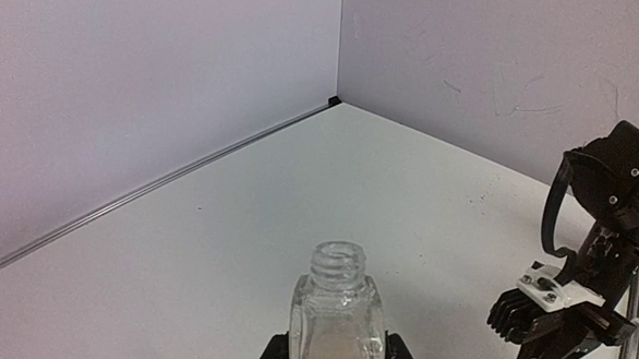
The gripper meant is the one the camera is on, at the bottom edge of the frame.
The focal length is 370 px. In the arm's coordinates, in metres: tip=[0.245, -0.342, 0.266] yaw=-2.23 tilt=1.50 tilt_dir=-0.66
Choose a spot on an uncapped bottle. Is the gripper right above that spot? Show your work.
Uncapped bottle: pixel (336, 330)
Where the gripper would land: (340, 347)
Gap right in the picture ≈ -0.002 m
Gap up in the picture ≈ -0.006 m (as if seen from straight overhead; perspective puts the point's pixel above the landing spot)
Picture right, in the arm's axes = (cos(yaw), sin(yaw)) = (cos(-2.23), sin(-2.23)) = (-0.612, -0.790)
Picture up, in the arm's axes = (-sin(yaw), cos(yaw)) = (0.790, -0.612)
Move = gap right × picture right + gap up × picture up = -0.002 × (-0.612, -0.790) + (-0.006) × (0.790, -0.612) = (-0.004, 0.005) m
Target = tip + move = (0.245, -0.342) + (-0.004, 0.005) = (0.241, -0.337) m
Length of the move = √((-0.004)² + 0.005²) = 0.006 m
Lined up (within 0.02 m)? 0.006 < 0.02, so yes
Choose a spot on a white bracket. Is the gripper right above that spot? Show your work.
White bracket: pixel (542, 285)
Where the gripper would land: (340, 347)
Gap right in the picture ≈ 0.144 m
Gap up in the picture ≈ 0.093 m
Picture right, in the arm's axes = (cos(yaw), sin(yaw)) = (cos(-2.23), sin(-2.23)) = (-0.612, -0.790)
Picture up, in the arm's axes = (-sin(yaw), cos(yaw)) = (0.790, -0.612)
Move = gap right × picture right + gap up × picture up = 0.144 × (-0.612, -0.790) + 0.093 × (0.790, -0.612) = (-0.015, -0.171) m
Target = tip + move = (0.245, -0.342) + (-0.015, -0.171) = (0.230, -0.513) m
Length of the move = √((-0.015)² + (-0.171)²) = 0.172 m
Lined up (within 0.02 m)? 0.172 ≥ 0.02, so no
